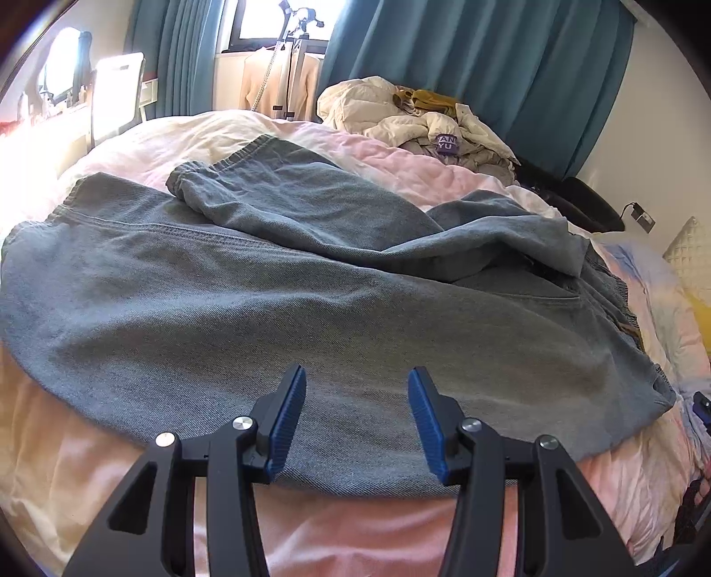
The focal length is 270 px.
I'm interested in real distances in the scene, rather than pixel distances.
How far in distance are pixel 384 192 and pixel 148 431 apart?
303mm

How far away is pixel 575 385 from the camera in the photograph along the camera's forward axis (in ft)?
0.69

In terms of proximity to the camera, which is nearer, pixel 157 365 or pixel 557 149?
pixel 157 365

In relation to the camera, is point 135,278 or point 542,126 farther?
point 542,126

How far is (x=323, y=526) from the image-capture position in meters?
0.11

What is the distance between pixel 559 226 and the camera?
0.866 feet

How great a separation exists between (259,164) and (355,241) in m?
0.19

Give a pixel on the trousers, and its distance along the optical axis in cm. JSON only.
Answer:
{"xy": [248, 319], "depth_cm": 16.3}

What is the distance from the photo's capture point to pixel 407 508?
0.12 meters

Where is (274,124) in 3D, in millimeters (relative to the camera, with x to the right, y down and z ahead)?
(-149, -336, 415)

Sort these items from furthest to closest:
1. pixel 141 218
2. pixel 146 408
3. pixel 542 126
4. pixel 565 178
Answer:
pixel 565 178, pixel 542 126, pixel 141 218, pixel 146 408

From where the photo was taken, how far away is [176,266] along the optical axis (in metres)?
0.18

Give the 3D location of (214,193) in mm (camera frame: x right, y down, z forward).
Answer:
(-138, -109, 227)

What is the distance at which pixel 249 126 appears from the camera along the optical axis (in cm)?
38.6

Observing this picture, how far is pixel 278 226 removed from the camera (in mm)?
216

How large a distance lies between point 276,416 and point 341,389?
0.09 m

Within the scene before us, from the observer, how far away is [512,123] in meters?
1.11

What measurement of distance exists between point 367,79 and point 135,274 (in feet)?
4.53
